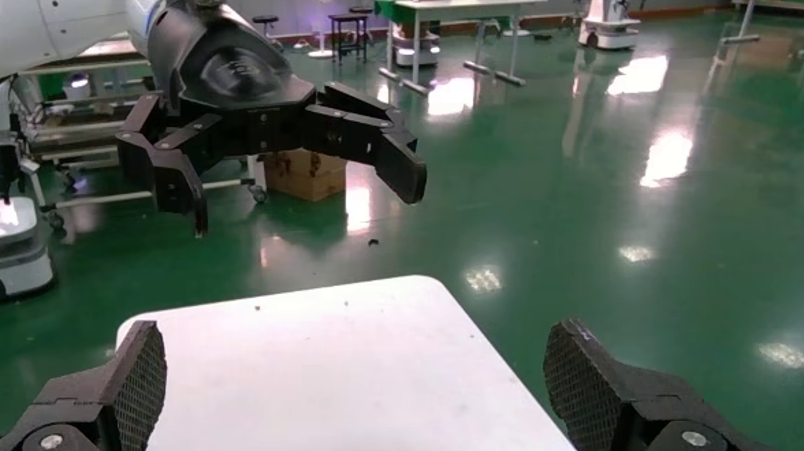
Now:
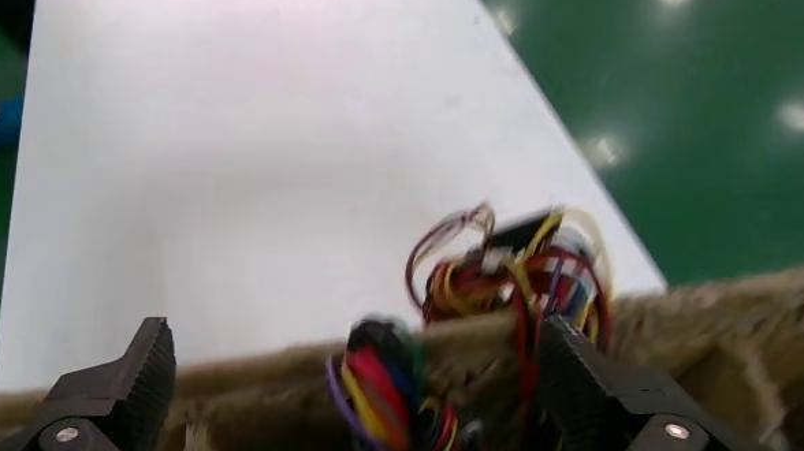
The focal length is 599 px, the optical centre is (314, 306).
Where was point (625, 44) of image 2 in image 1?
[601, 316]
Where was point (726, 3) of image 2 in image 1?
[680, 279]
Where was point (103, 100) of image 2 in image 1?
[177, 421]
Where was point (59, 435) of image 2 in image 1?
on the gripper
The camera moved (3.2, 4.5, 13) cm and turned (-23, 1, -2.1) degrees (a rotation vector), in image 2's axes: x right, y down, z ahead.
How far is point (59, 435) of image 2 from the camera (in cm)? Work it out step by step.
Match in image 1: it moves with the camera, so can't triangulate
Estimated depth ~ 10.5 cm
